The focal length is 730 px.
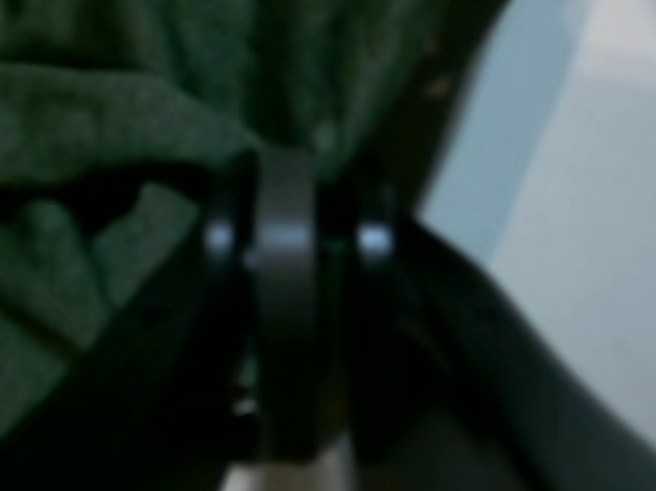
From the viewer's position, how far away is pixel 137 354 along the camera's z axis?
0.076 meters

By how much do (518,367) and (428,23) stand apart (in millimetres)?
60

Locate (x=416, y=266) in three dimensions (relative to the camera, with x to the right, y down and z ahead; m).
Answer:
(0.011, 0.003, 0.089)

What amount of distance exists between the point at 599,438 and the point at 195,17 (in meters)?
0.096

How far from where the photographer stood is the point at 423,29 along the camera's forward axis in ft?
0.364

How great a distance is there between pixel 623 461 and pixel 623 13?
2.85 inches

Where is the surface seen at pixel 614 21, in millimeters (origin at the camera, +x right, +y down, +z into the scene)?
(42, -33, 108)

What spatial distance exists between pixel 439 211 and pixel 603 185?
0.081 feet

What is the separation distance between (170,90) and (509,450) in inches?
3.40

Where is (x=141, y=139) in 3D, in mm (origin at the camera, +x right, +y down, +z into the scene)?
(-32, -18, 124)

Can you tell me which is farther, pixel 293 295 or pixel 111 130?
pixel 111 130

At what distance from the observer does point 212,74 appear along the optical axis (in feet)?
0.413

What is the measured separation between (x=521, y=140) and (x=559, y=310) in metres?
0.027

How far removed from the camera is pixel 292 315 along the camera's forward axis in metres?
0.092

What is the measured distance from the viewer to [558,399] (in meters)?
0.068

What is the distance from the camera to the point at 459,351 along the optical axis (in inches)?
2.96

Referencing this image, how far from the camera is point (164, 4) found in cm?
12.8

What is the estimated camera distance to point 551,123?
11.2 centimetres

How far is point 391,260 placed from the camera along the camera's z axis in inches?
3.58
